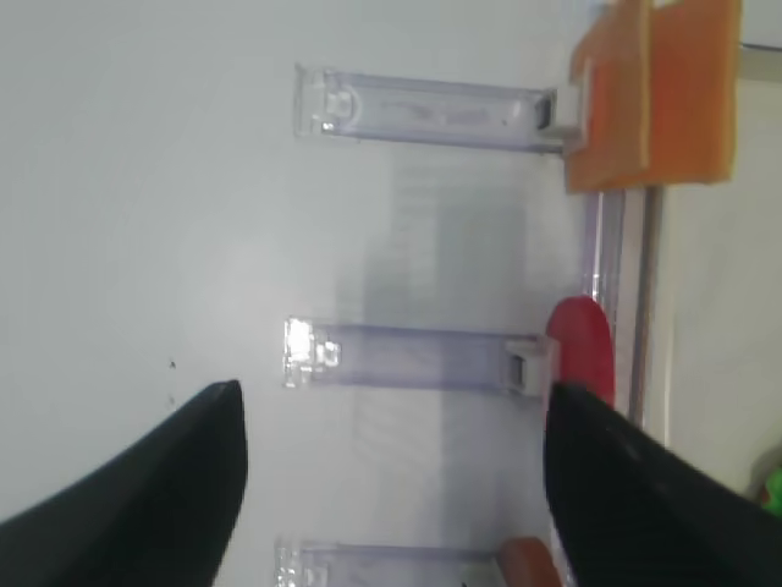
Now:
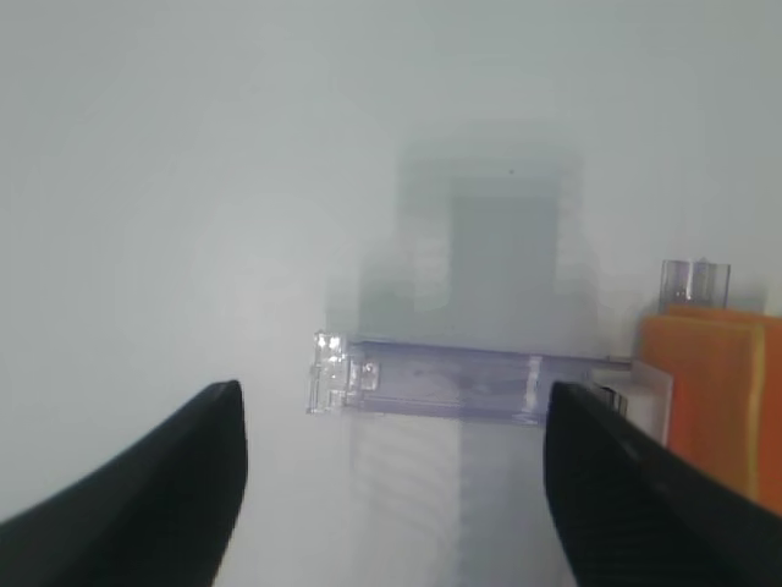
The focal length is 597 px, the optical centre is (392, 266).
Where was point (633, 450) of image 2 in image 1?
on the gripper
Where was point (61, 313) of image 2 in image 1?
[78, 47]
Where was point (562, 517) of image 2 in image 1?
on the gripper
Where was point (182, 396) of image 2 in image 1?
[186, 123]
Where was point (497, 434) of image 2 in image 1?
[460, 159]
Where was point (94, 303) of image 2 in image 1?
[107, 38]
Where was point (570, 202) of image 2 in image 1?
out of view
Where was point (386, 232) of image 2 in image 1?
out of view
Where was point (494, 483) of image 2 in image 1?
[457, 201]
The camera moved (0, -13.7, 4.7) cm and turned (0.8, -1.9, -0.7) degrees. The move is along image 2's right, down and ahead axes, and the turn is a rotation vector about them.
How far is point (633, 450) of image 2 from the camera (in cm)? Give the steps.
In image 1: it moves with the camera, so can't triangulate
Depth by eye ≈ 8.9 cm
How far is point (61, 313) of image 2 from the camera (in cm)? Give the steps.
In image 1: (78, 47)
Lens distortion: small
With the camera's turn undone = (78, 47) rotated by (-0.8, 1.9, 0.7) degrees = (107, 56)
Shift in y = 56 − 313 = -257 px
Pixels from centre = 56 − 266 = -210 px
Depth = (focal length × move down − pixels from centre × move ahead) / shift = (597 × (-13.7) − (-210) × 4.7) / (-257) = (-8178.9 − (-987)) / (-257) = -7191.9 / (-257) = 28.0 cm
